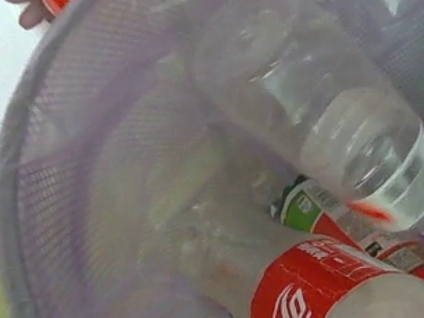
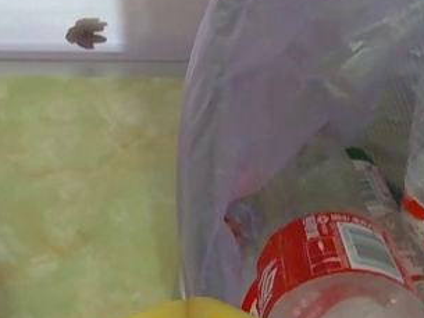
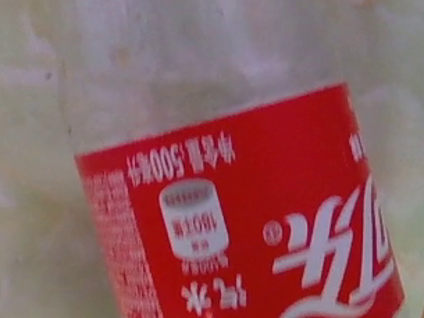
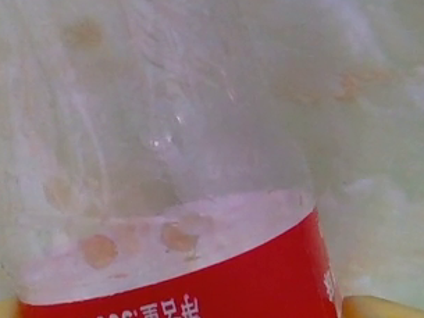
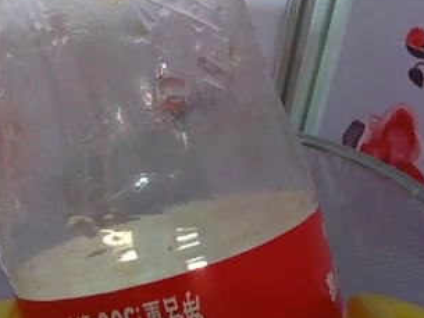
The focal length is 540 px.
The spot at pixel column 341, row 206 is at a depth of 33.9 centimetres.
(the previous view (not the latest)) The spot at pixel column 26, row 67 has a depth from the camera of 14.8 centimetres.
